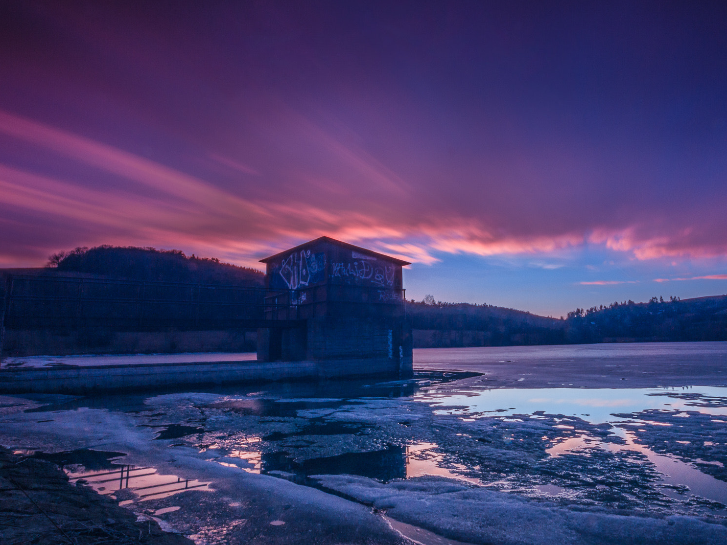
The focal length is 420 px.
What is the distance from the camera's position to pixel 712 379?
19.7 m

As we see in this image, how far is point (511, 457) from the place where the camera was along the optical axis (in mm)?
7429

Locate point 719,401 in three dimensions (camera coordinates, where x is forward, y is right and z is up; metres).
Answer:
(13.11, 11.64, -4.25)

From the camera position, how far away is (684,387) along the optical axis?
17.1 meters

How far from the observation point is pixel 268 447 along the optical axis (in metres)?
8.63

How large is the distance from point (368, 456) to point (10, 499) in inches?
196

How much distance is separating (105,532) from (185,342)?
172 feet

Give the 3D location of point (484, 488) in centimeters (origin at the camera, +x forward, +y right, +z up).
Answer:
(574, 167, -296)

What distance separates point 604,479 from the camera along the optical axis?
20.1 ft

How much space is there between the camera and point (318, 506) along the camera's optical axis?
521 cm

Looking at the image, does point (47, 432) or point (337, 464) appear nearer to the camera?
point (337, 464)

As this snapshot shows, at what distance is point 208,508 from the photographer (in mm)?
5193

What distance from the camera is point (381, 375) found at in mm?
26516

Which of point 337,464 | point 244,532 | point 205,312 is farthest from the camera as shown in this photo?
point 205,312

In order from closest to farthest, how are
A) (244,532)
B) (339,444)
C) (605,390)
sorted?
1. (244,532)
2. (339,444)
3. (605,390)

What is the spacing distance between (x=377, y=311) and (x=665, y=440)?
62.9 feet

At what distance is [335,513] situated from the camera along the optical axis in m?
4.98

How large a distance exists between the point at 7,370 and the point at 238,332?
3756 centimetres

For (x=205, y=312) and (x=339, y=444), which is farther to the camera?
(x=205, y=312)

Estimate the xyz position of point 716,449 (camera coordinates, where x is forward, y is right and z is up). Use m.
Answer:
(7.58, 6.64, -3.35)

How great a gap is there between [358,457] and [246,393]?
12.5 metres

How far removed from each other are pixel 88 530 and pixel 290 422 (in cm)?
750

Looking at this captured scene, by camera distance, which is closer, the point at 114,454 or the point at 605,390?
the point at 114,454
